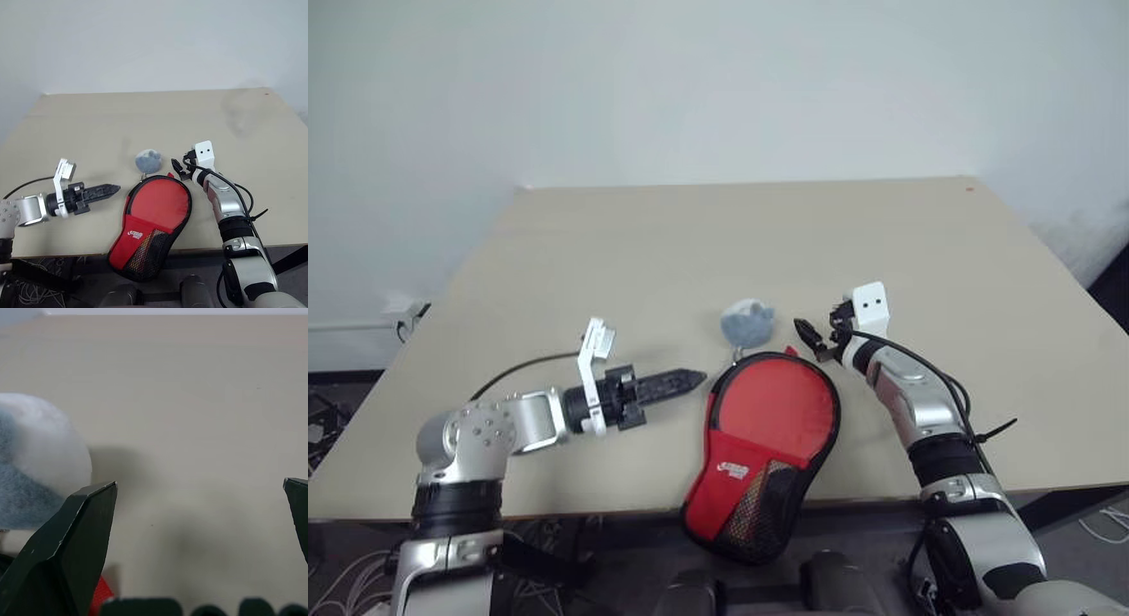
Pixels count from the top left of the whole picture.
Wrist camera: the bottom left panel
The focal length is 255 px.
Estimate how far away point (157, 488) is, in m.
0.168
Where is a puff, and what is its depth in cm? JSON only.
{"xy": [21, 469], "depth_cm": 11.0}
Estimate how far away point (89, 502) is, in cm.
7.4
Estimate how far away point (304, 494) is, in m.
0.088
